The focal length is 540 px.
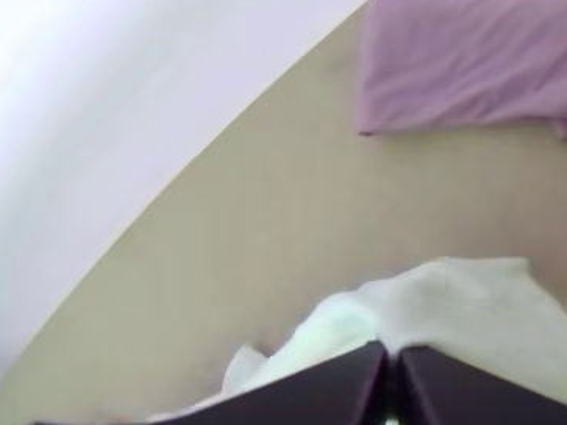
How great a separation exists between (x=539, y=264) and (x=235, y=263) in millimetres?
265

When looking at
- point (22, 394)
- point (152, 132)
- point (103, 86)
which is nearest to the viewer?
point (103, 86)

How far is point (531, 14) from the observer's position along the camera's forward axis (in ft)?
1.089

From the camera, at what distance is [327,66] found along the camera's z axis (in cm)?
47.1

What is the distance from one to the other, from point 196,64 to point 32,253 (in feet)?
1.060

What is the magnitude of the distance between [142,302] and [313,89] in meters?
0.279

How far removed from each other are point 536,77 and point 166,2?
12.76 inches

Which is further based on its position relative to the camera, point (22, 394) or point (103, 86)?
point (22, 394)

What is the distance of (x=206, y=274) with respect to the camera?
0.502 metres

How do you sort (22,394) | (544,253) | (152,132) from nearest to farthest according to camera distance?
(544,253), (152,132), (22,394)

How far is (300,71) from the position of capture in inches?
19.19

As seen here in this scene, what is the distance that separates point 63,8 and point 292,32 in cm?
23.6

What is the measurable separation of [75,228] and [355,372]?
617mm

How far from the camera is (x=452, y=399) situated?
63 millimetres

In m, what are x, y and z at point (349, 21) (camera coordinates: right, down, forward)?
(0.055, -0.175, 0.468)

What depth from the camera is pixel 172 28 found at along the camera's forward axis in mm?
481

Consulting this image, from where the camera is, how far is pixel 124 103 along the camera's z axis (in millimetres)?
524

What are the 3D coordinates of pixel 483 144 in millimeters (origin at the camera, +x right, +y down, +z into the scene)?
(144, -50, 370)

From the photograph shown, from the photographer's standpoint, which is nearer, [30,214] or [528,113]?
[528,113]

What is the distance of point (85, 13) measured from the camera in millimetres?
430

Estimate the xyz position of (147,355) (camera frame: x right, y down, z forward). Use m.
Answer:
(-0.145, 0.145, 0.531)

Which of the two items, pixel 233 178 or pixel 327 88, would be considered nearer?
pixel 327 88

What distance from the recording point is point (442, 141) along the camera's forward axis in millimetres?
390
